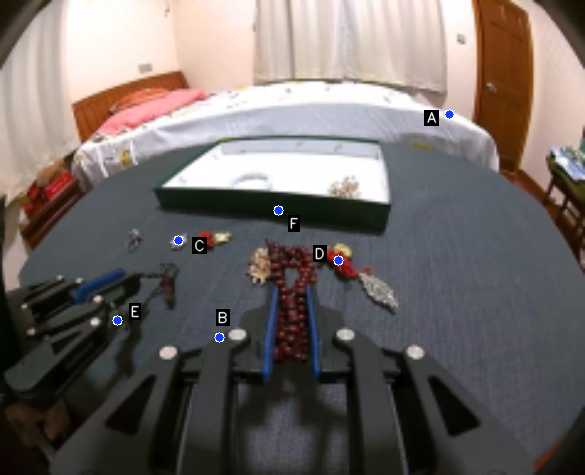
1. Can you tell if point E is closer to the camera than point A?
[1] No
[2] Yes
[2] Yes
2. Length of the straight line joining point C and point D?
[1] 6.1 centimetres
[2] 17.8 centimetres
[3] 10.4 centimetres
[2] 17.8 centimetres
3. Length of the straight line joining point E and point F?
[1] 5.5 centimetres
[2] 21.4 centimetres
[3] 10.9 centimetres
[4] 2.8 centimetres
[2] 21.4 centimetres
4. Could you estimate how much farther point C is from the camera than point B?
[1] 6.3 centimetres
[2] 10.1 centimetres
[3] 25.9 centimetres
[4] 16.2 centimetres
[4] 16.2 centimetres
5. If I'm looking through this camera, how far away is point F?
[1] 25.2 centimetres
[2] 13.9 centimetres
[1] 25.2 centimetres
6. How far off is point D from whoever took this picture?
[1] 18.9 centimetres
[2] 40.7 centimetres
[1] 18.9 centimetres
